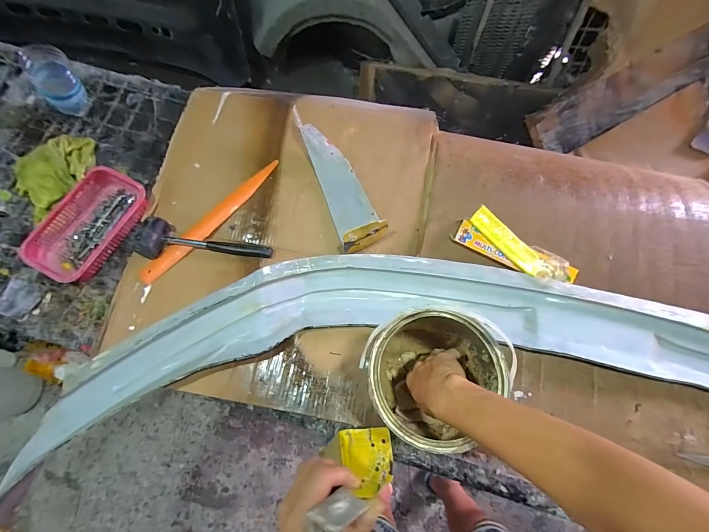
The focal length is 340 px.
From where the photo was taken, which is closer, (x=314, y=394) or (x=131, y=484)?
(x=314, y=394)

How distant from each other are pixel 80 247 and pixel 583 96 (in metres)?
1.644

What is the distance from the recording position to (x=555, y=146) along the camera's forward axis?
56.08 inches

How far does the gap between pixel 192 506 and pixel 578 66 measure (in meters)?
2.119

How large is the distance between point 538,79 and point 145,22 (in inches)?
67.15

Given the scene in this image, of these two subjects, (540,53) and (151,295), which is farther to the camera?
(540,53)

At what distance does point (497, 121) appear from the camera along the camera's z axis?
4.570 feet

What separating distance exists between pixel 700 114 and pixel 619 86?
1.150 ft

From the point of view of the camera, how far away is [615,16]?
1.102 metres

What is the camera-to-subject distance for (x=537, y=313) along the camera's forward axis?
0.595m

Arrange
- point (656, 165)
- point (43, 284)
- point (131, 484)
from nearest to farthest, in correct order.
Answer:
point (43, 284), point (131, 484), point (656, 165)

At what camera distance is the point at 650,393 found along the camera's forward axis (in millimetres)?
554

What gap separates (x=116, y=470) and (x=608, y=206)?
1658 mm

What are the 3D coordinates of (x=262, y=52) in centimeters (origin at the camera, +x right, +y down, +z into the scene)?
(-39.7, -92.4, 146.7)

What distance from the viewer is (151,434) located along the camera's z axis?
1.227 m

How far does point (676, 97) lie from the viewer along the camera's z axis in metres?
1.244

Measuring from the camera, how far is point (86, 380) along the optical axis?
0.582 metres

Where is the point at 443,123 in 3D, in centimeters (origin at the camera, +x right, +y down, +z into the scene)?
(37.9, -60.6, 144.2)

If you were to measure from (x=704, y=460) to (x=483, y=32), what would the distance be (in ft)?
4.731

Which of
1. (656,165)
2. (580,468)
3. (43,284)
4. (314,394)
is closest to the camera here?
(580,468)

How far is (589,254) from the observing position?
0.625m

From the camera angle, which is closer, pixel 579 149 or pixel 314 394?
pixel 314 394

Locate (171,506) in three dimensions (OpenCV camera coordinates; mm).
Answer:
(-627, 826, 1162)
